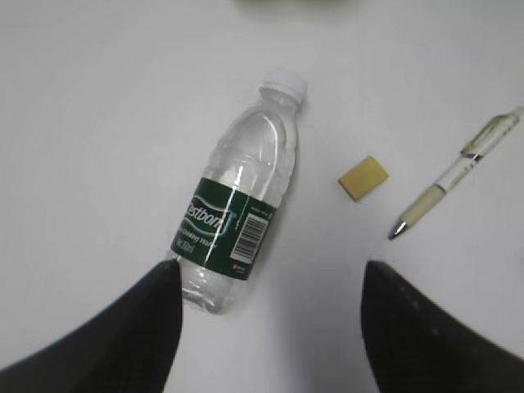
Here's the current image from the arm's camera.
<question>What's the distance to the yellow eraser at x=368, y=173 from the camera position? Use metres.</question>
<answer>Roughly 0.304 m.</answer>
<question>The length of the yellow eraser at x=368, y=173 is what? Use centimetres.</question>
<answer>3.2 cm.</answer>
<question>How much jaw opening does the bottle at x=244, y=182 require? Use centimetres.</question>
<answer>roughly 5.7 cm</answer>
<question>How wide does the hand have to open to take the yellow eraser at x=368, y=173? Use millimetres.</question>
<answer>I'd estimate 21 mm.</answer>
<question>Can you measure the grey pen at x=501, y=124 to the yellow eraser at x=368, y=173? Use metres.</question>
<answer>Estimated: 0.108 m.</answer>
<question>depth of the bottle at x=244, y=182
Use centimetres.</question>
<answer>I'd say 26.3 cm.</answer>
